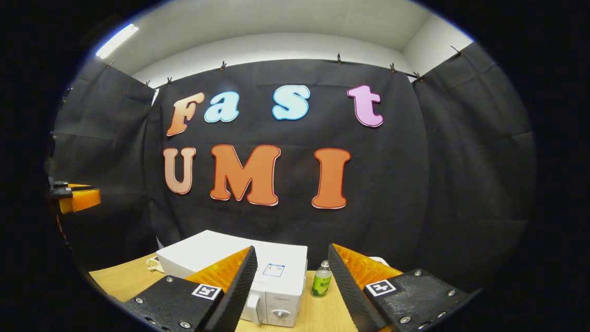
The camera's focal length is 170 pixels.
[request] Depth estimate for pixel (178,228), please. (Unit: mm) Digits only.
[reply] 700
[request] What is the depth value of pixel (369,105)? (Unit: mm) Digits only.
[reply] 711
[request] Checking: how far is pixel (202,207) from my camera right now? (Unit: mm) Digits only.
[reply] 731
[request] Please tell me the depth of pixel (265,100) as seen from the camera. (Unit: mm) Digits only.
[reply] 746
[request] Does pixel (314,63) lie beyond 400 millimeters of the camera? (yes/no)
[reply] yes
